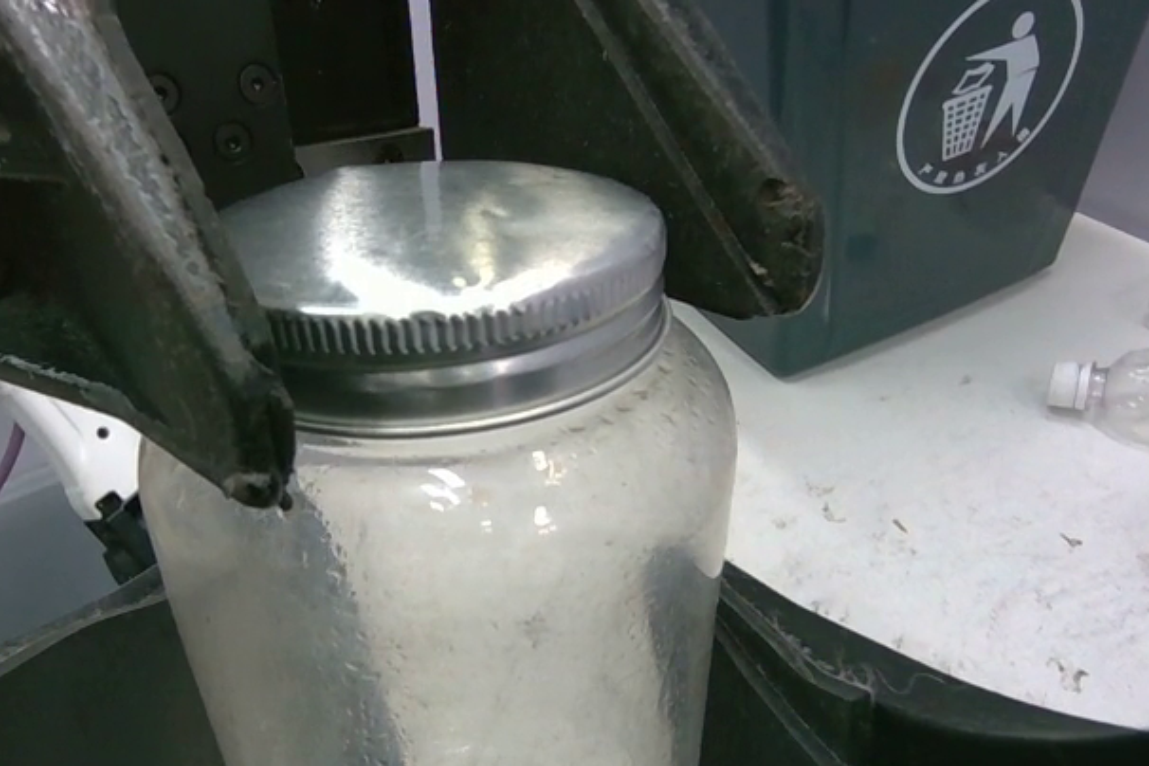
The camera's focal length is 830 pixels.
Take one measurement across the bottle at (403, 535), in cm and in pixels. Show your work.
Real span ≈ 6.1 cm
Edges: (152, 535), (725, 535)
Span in pixels = 725 - 152 = 573 px
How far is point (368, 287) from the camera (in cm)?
7.0
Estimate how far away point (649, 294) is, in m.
0.08
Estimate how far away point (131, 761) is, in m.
0.09
